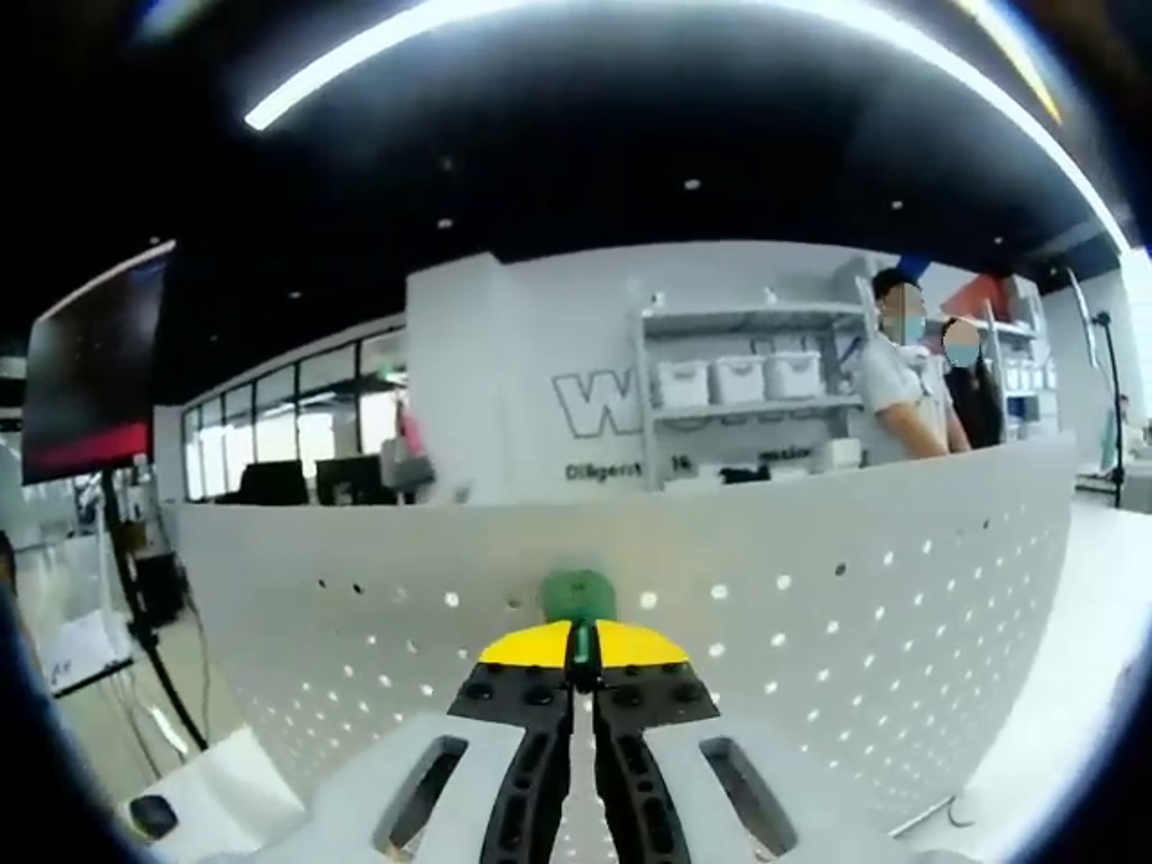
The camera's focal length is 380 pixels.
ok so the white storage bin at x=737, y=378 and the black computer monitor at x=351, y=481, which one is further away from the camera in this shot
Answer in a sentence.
For the white storage bin at x=737, y=378 versus the black computer monitor at x=351, y=481, the deeper object is the black computer monitor.
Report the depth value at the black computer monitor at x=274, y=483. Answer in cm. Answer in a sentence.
From where the picture was taken, the black computer monitor at x=274, y=483 is about 207.7 cm away.
